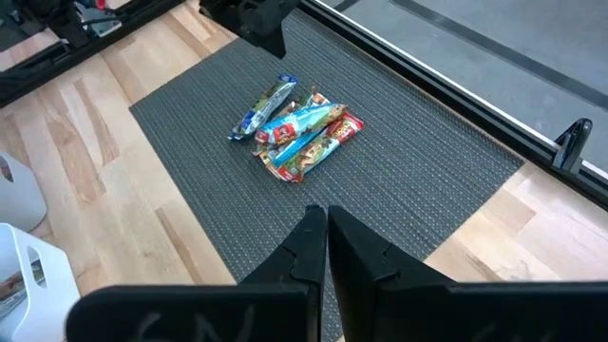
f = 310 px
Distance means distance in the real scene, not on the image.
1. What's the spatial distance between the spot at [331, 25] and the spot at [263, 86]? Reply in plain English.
The distance separating the spot at [331, 25] and the spot at [263, 86] is roughly 16.8 cm.
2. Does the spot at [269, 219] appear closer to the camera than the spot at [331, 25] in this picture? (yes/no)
Yes.
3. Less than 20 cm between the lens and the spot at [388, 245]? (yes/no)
Yes.
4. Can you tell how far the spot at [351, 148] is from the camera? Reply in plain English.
The camera's distance to the spot at [351, 148] comes out to 41.9 cm.
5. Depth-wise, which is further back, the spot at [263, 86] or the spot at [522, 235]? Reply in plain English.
When the spot at [263, 86] and the spot at [522, 235] are compared by camera distance, the farther is the spot at [263, 86].
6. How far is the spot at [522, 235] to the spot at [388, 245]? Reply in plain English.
The actual distance between the spot at [522, 235] and the spot at [388, 245] is close to 34.1 cm.
